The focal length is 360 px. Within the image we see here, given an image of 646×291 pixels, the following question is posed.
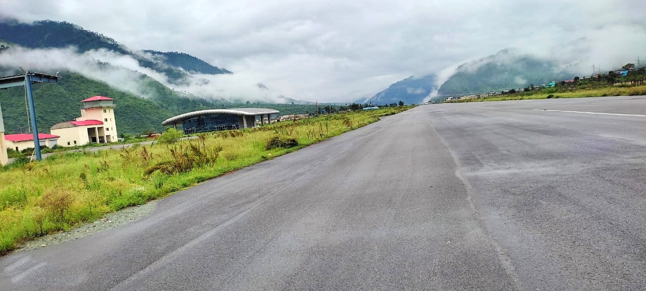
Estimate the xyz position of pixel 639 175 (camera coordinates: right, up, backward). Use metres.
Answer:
(4.67, -0.44, -5.29)

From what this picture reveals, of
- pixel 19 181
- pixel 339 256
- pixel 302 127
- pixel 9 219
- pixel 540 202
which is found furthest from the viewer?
pixel 302 127

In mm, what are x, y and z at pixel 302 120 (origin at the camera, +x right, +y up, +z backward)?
(-3793, 4432, -64812)

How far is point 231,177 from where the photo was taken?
10438mm

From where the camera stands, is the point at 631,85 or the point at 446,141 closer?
the point at 446,141

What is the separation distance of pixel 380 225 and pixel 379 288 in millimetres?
1582

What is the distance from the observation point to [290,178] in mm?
8969

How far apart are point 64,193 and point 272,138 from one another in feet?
39.3

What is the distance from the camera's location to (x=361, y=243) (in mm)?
3926

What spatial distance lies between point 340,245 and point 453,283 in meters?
1.38

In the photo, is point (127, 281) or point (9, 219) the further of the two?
point (9, 219)

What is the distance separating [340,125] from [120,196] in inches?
1197

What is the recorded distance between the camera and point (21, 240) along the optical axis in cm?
579

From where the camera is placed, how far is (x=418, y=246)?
3643 millimetres

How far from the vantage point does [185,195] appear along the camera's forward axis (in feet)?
27.2

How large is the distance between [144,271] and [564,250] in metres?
4.15

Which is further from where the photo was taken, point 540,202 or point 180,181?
point 180,181

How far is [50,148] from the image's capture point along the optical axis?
65938 mm

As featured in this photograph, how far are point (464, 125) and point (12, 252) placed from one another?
1871cm

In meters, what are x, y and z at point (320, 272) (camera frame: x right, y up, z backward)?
(-0.02, -1.18, -3.33)

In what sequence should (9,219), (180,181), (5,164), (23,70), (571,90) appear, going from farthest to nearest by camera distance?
(571,90) → (23,70) → (5,164) → (180,181) → (9,219)

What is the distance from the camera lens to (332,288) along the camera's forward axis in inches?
118

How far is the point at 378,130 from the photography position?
2422 cm
